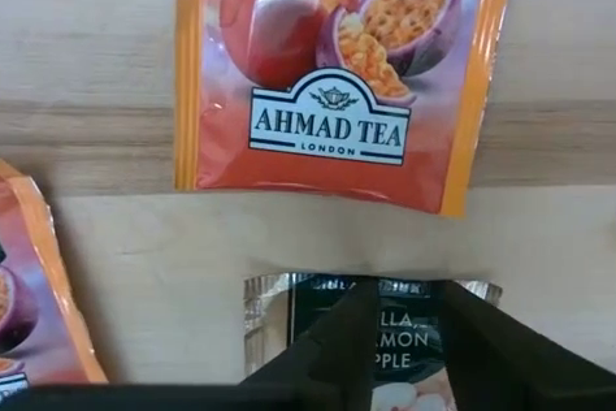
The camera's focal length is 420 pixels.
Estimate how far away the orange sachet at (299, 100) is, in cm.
8.9
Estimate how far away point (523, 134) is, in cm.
9.7
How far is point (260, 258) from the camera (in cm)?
10.1
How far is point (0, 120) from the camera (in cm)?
8.5
